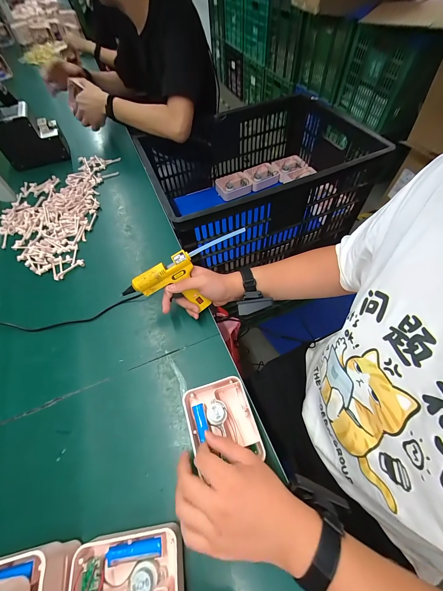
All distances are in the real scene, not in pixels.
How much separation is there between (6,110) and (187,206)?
0.634m

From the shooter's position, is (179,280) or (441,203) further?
(179,280)

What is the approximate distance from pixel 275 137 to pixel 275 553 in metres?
1.208

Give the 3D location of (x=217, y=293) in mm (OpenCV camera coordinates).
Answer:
(-8, -3, 468)

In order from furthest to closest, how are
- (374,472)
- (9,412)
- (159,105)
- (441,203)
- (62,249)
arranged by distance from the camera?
1. (159,105)
2. (62,249)
3. (9,412)
4. (374,472)
5. (441,203)

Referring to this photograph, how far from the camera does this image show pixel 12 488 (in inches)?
14.19

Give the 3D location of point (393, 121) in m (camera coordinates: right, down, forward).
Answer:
(1.048, -1.060, 1.483)

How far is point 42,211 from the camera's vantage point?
69.9cm

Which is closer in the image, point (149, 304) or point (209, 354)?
point (209, 354)

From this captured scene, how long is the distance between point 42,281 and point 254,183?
0.819m

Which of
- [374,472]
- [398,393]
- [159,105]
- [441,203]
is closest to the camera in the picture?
[441,203]

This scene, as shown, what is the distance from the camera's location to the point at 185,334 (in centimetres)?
49.3

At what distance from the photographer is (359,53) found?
1.416 meters

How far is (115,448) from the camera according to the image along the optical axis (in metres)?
0.397

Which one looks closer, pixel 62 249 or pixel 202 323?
pixel 202 323

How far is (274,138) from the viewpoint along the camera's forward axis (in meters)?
1.014

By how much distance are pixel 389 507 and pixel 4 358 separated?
65.9 centimetres

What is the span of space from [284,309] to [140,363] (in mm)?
368

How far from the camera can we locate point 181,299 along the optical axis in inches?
19.34

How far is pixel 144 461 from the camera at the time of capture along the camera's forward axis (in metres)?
0.385

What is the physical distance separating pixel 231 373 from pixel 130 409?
18.9 centimetres

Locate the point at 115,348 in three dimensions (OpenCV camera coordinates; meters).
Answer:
(-0.208, 0.105, 0.479)

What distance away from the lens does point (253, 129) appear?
94.7cm
